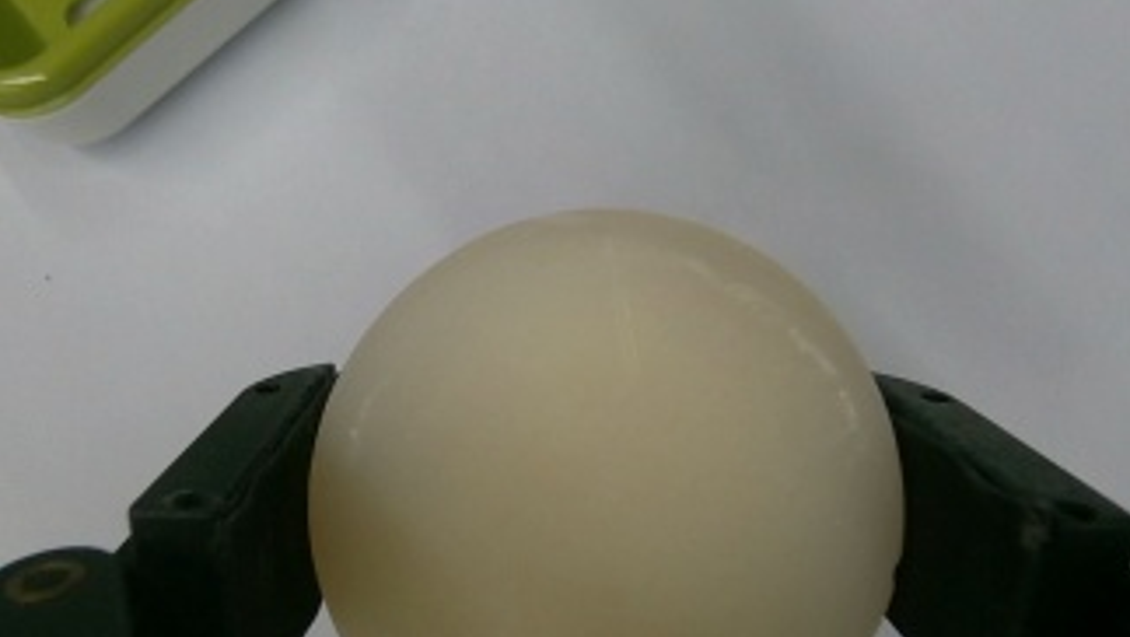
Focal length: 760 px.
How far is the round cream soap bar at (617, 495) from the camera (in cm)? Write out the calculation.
True size ≈ 6.3 cm
Edge pixels: (313, 495), (900, 495)
Apparent size = 900 - 313 = 587 px
Distance = focal length × true size / apparent size = 760 × 6.3 / 587 = 8.2 cm
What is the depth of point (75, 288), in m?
0.197
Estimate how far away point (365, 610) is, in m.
0.081
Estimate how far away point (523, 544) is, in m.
0.076
